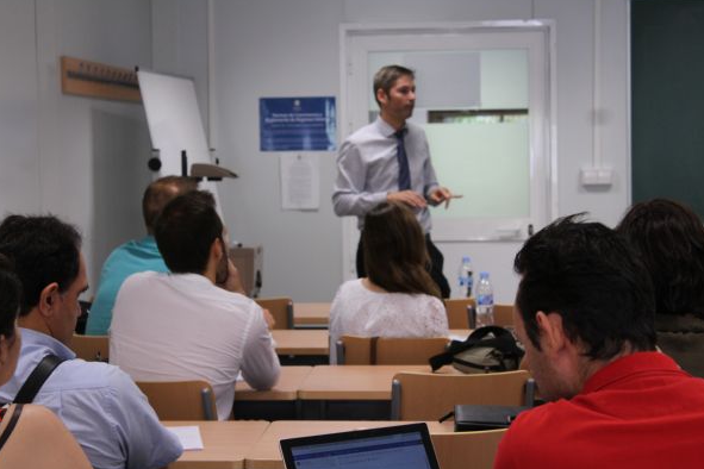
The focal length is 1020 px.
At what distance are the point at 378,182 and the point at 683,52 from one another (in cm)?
293

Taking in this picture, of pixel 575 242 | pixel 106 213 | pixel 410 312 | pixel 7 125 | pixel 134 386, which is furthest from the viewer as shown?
pixel 106 213

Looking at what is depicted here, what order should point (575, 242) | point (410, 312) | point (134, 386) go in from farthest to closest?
point (410, 312) > point (134, 386) > point (575, 242)

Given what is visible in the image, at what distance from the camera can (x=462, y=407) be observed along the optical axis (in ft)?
9.05

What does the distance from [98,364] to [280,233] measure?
547 centimetres

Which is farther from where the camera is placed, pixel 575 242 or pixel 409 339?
pixel 409 339

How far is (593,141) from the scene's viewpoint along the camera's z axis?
300 inches

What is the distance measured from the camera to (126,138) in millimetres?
7417

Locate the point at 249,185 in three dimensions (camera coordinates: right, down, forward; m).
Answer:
(-0.79, -0.38, 7.87)

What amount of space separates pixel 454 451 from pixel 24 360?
1039mm

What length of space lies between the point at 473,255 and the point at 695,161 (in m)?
1.77

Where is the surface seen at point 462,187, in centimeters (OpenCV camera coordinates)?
(84, -36, 773)

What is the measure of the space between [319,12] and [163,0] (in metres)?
1.20

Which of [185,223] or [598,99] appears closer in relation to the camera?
[185,223]

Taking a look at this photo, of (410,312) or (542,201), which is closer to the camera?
(410,312)

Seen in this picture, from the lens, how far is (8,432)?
1.70 meters

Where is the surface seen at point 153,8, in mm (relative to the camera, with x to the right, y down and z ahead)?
(-1519, -1724, 7802)

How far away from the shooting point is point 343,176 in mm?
6006

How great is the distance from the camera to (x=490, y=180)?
7.72m

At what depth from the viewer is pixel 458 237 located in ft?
25.4

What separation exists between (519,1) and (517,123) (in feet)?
2.95

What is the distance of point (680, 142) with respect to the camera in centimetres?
754

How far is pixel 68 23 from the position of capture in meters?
6.56
